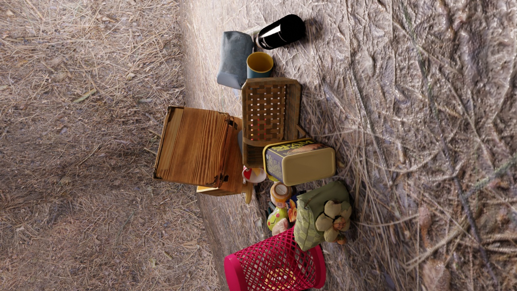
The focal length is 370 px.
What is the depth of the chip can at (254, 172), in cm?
113.0
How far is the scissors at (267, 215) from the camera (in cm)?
131.0
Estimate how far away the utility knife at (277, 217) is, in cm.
123.5
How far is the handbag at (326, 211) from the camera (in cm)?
80.6
